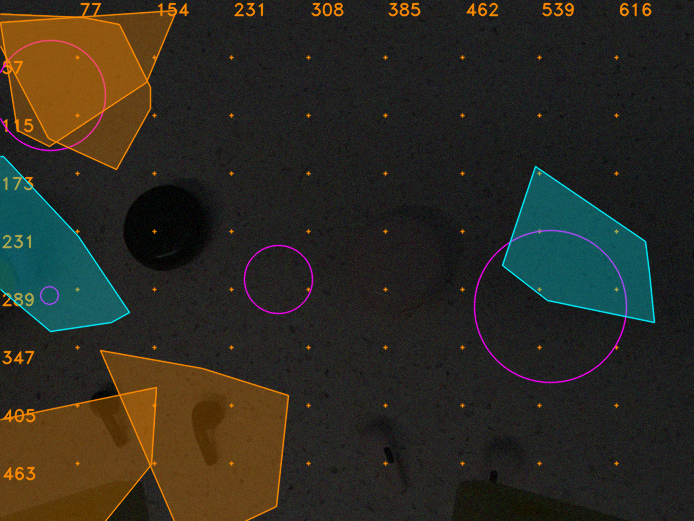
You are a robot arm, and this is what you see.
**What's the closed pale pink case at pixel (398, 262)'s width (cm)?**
4.8cm

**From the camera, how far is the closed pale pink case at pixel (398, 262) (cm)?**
26.5cm

